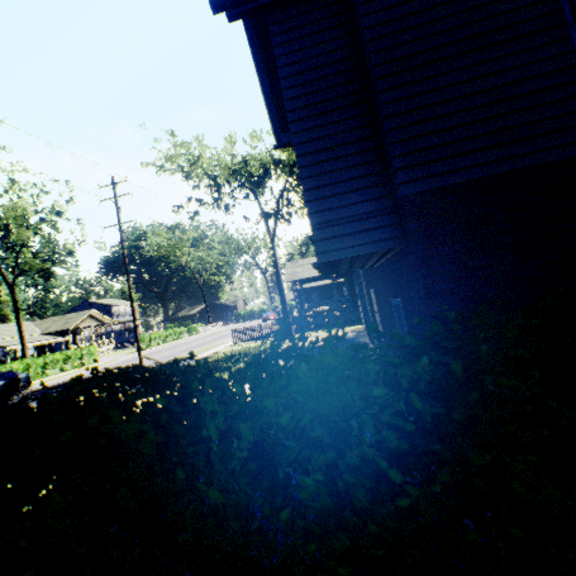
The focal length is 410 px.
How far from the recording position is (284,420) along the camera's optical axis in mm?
1706

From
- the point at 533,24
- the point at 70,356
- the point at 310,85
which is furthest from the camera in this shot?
the point at 70,356

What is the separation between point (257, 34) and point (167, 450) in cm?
904

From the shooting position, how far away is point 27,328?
170ft

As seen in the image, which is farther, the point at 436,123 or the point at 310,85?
the point at 310,85

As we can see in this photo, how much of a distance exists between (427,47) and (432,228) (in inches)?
85.8

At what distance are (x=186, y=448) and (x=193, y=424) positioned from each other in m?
0.17

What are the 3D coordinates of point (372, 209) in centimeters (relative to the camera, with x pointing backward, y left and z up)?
(-550, -111, 105)

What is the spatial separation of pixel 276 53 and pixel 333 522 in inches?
232

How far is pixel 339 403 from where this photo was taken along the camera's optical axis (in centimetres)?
168

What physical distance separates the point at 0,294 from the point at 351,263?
87605 millimetres

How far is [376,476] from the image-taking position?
63.9 inches

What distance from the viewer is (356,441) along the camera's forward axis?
5.61 ft

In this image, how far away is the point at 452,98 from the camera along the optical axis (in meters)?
4.88

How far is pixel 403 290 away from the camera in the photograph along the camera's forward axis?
640 centimetres

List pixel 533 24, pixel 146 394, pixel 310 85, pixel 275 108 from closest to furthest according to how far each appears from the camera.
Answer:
pixel 146 394, pixel 533 24, pixel 310 85, pixel 275 108

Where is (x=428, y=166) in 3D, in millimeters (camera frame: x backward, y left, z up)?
(-4901, -1627, 1432)

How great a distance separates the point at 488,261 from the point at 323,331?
26.5 metres

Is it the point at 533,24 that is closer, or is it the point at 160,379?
the point at 160,379

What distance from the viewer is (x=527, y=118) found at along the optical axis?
4.79 meters

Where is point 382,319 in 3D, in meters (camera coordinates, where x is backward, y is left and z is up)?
(-10.83, -2.40, -0.80)

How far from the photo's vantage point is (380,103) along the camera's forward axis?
16.3 ft

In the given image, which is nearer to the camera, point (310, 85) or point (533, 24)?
point (533, 24)
